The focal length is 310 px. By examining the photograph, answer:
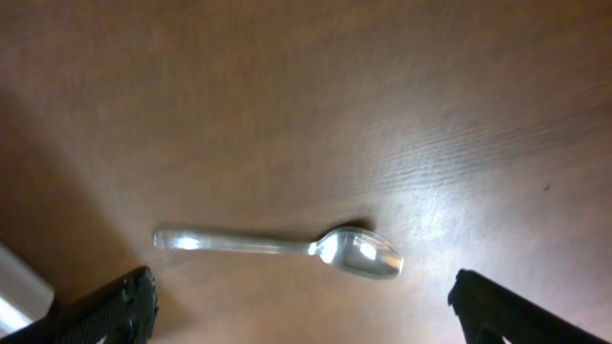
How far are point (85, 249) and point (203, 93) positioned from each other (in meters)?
0.157

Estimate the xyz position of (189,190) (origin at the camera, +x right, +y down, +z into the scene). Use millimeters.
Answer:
(-81, 14, 223)

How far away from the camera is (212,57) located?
0.186 m

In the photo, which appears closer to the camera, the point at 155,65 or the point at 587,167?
the point at 155,65

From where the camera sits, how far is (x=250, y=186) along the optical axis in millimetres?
226

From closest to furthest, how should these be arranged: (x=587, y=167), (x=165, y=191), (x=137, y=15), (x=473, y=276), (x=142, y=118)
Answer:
(x=473, y=276) < (x=137, y=15) < (x=142, y=118) < (x=165, y=191) < (x=587, y=167)

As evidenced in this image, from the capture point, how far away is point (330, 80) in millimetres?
198

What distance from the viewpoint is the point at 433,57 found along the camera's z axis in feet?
0.649

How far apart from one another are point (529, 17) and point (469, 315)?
0.198 metres

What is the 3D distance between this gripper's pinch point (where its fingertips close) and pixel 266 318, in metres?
0.219

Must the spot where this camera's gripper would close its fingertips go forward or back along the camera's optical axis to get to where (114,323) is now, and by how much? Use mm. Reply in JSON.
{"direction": "back", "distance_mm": 20}

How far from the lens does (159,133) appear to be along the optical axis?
0.203 m

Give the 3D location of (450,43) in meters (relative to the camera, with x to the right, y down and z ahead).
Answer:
(0.094, -0.081, 0.195)

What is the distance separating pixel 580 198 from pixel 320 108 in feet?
0.780

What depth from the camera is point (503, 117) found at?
0.723ft

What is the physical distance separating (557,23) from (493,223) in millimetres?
153

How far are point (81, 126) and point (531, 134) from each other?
0.313m

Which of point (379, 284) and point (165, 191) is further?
point (379, 284)

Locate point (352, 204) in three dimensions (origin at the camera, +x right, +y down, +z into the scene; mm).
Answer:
(38, 26, 240)

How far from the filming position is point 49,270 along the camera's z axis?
24.2 centimetres

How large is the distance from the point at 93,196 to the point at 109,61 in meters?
0.097

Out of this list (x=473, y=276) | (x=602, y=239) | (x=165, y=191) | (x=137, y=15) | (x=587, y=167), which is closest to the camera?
(x=473, y=276)

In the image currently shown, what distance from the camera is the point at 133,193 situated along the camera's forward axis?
0.721 ft

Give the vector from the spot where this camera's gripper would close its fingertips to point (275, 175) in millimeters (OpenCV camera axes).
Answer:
(-19, -32, 129)

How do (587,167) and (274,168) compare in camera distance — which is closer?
(274,168)

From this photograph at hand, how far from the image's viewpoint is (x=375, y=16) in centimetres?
18.5

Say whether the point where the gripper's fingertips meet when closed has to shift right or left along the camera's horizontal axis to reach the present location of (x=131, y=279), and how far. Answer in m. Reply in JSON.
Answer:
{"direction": "left", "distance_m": 0.046}
